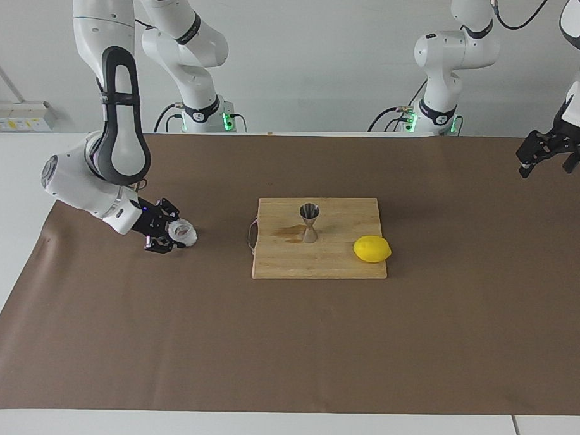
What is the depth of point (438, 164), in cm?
117.5
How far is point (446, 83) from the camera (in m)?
1.195
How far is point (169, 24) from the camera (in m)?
1.004
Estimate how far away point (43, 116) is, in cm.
189.6
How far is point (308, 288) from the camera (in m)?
0.941
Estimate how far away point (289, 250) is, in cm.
98.3
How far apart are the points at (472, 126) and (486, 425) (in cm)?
163.0
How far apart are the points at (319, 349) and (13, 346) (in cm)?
67.0
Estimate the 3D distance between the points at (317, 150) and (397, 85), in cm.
85.0
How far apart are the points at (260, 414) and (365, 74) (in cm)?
149.2
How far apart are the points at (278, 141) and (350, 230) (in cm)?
40.5
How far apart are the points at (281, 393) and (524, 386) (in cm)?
51.1
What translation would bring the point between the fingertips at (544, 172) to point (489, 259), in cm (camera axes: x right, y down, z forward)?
0.1, 20.1, 23.7
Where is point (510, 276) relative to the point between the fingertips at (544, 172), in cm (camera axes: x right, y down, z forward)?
4.3, 24.0, 21.2
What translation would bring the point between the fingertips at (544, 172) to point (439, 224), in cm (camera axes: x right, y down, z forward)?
-10.5, 11.5, 30.2
